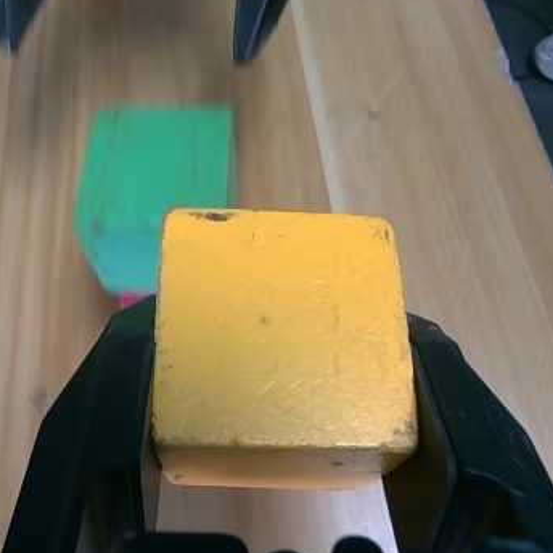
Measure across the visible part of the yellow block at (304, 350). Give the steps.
Actual span: about 3.7 cm
Edges: (154, 345), (410, 354)
Apparent span = sqrt((410 - 154)^2 + (354 - 345)^2) = 256 px
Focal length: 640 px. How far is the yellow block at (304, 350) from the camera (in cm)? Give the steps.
Distance = focal length * actual span / apparent span = 640 * 3.7 / 256 = 9.2 cm
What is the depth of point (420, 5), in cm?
30.2
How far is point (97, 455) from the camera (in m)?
0.08
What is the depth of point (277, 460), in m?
0.09
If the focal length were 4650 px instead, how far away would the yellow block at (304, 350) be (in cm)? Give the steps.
Distance = focal length * actual span / apparent span = 4650 * 3.7 / 256 = 67.2 cm
